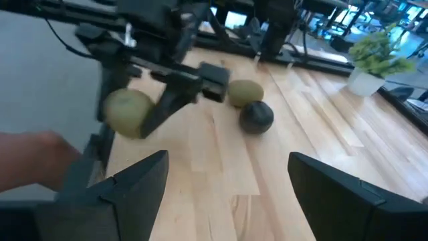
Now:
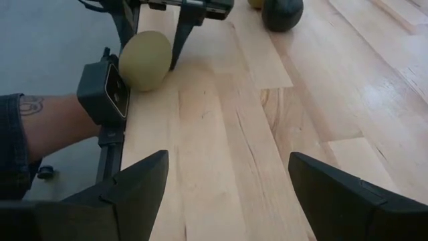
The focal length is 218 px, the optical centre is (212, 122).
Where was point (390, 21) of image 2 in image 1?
[335, 139]
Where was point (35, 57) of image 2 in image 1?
out of view
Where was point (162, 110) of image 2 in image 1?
hidden
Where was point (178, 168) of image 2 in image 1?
out of view
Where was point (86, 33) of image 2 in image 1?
[54, 58]
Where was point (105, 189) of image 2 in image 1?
on the gripper
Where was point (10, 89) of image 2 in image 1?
out of view
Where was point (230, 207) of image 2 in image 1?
out of view
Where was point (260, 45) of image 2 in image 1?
[234, 145]
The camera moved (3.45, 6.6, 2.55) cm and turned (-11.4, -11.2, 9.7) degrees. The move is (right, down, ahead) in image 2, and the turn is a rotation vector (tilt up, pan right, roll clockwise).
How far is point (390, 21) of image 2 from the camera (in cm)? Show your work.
Same point in image 1: (335, 139)
Lens distortion: small
Corrected for the turn = (335, 139) rotated by (11.4, 11.2, -9.7) degrees = (399, 66)
Shift in y = 66 - 21 = 45 px
Pixels from centre = 66 - 122 = -56 px
Depth = (focal length * move down - pixels from centre * move ahead) / shift = (218 * 6.6 - (-56) * 2.55) / 45 = (1438.8 - (-142.8)) / 45 = 1581.6 / 45 = 35.1 cm
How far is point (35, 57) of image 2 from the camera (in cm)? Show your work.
Same point in image 1: out of view, so can't triangulate
Estimated depth ~ 155.8 cm
